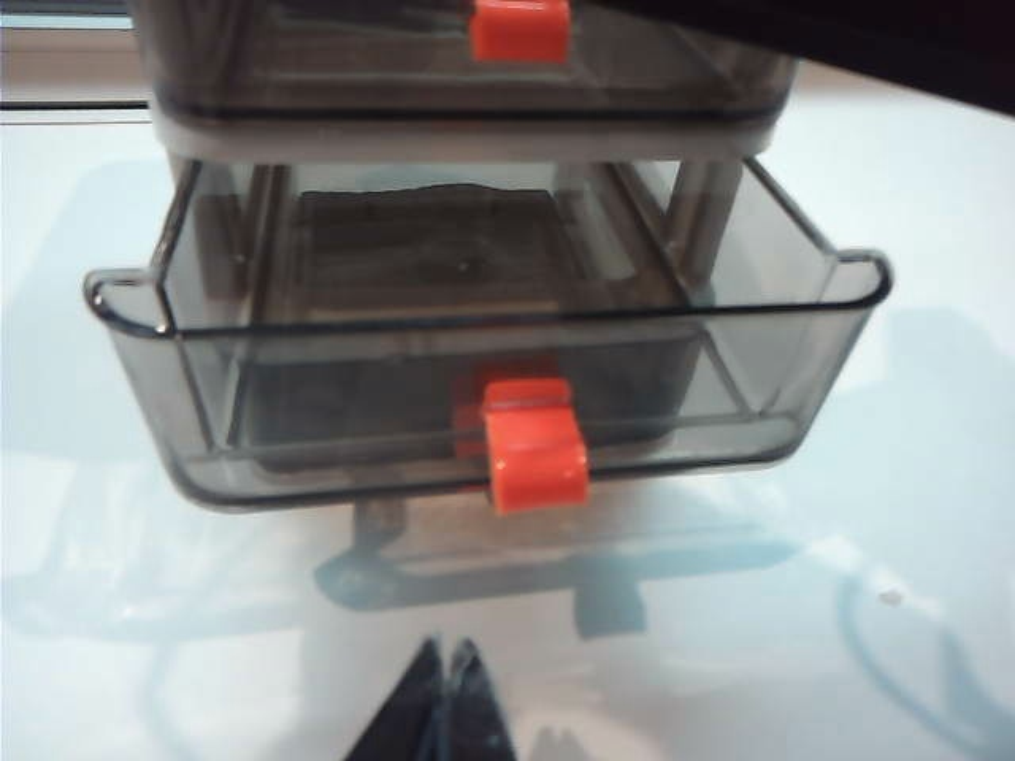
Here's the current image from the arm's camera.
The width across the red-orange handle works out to 0.7 in.
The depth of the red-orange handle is 4.7 in.
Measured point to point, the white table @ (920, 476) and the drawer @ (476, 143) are 7.4 in apart.
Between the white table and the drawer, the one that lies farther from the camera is the white table.
